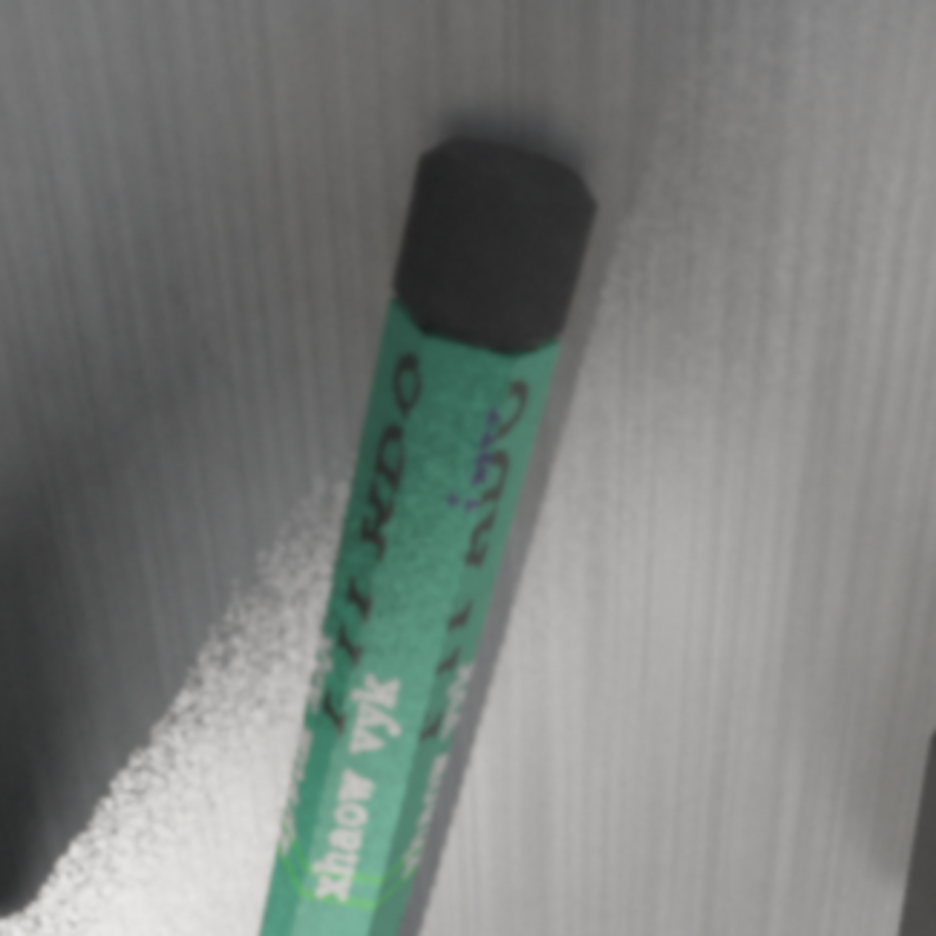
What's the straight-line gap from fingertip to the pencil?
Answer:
Around 2.5 cm.
